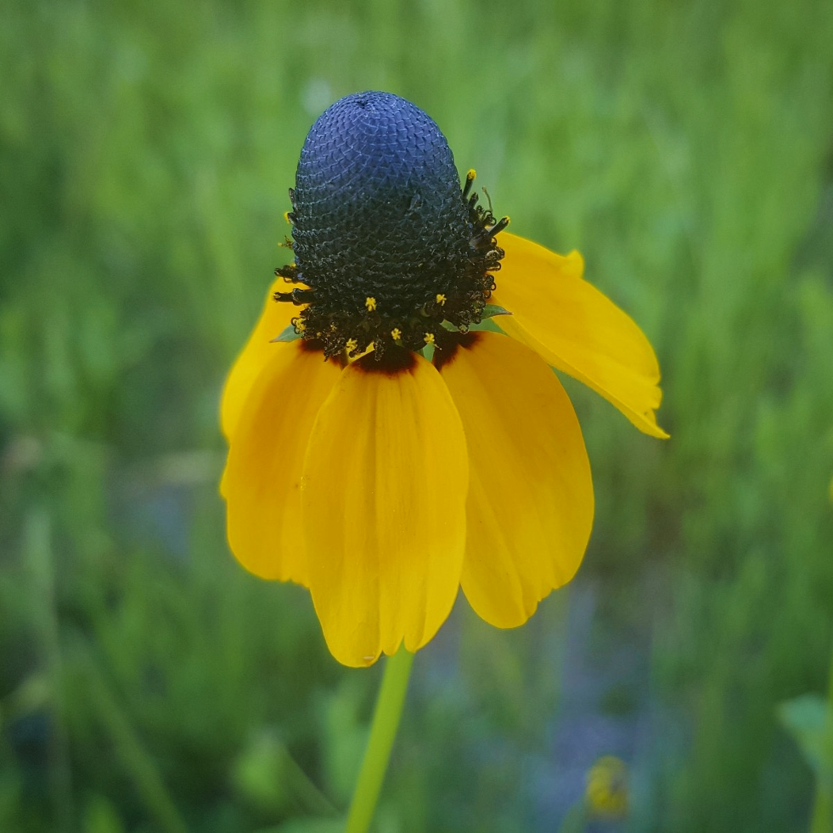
- How much length does the yellow petal @ (384, 509) have?
- 1.0 inches
- What's the 3D distance the yellow flower @ (404, 417) to the dark central cone @ (385, 233)?
- 0.6 inches
- open gripper how much for the dark central cone @ (385, 233)?
- 0.7 inches
- Check whether the yellow flower @ (404, 417) measures more than 3 inches from side to side.
(A) Yes (B) No
- B
- need width of the yellow petal @ (384, 509)
- 0.5 inches
- distance from camera to the dark central cone @ (385, 233)?
(A) 1.0 inches (B) 2.0 inches (C) 3.9 inches
- C
